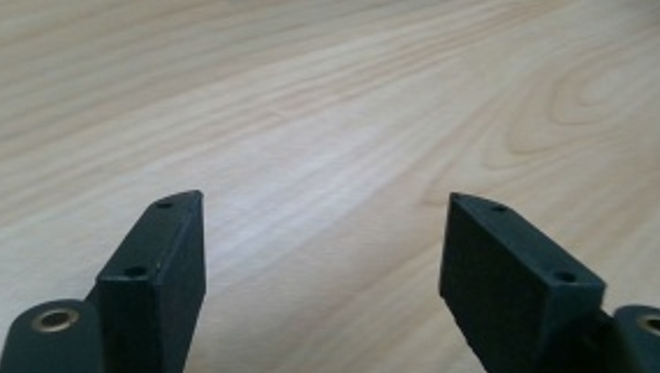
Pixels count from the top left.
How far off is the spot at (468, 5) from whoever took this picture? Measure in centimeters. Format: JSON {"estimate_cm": 24.0}
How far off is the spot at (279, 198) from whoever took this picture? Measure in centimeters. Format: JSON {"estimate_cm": 14.7}
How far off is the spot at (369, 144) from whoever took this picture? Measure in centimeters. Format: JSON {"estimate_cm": 16.9}
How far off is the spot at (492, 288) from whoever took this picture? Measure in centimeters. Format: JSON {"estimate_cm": 8.5}
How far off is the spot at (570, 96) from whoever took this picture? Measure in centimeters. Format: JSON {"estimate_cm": 21.7}
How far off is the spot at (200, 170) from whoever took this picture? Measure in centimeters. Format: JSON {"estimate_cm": 14.5}
